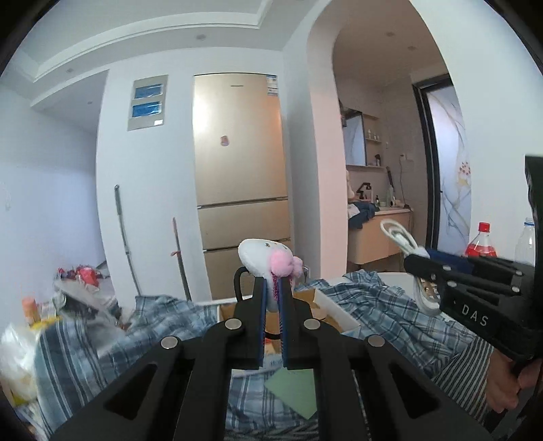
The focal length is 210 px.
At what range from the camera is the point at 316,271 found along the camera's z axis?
153.5cm

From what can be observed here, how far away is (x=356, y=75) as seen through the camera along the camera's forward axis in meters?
1.70

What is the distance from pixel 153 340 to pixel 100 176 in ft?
5.42

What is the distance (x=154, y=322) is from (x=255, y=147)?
1020mm

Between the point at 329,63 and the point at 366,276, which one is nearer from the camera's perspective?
the point at 366,276

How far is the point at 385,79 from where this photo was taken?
1659 mm

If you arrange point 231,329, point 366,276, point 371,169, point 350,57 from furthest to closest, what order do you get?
point 371,169 > point 350,57 > point 366,276 > point 231,329

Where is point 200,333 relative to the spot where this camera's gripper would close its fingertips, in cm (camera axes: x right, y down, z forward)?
(-14.9, 18.4, 24.8)

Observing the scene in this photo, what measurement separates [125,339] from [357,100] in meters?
2.53

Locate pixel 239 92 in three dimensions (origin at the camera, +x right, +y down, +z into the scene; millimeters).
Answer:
(-190, -814, 1039)

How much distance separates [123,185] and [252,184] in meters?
1.11

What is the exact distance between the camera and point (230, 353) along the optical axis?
0.213ft

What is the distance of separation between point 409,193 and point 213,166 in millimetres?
1914

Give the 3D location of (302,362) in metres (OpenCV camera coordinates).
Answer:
(0.011, 0.049, 0.064)

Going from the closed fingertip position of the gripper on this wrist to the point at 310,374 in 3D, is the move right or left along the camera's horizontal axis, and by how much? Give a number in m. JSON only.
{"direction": "right", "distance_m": 0.055}

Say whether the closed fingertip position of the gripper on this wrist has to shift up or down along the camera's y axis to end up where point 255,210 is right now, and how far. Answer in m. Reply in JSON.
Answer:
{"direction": "up", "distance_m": 0.137}

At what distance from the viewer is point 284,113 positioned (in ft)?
5.46

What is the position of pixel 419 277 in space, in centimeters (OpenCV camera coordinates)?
(12.5, 4.1, 14.1)

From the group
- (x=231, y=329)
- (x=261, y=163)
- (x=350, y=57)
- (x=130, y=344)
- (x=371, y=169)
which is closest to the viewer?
(x=231, y=329)

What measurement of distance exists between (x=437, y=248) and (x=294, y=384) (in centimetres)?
214.5

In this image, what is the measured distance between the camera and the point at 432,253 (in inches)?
6.08

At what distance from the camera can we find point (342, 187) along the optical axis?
142.1cm

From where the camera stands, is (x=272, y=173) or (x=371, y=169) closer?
(x=272, y=173)

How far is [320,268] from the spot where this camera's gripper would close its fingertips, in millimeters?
1413

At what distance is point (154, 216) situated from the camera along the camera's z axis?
146.9cm

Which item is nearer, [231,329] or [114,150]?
[231,329]

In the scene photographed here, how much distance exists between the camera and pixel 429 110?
4.573 ft
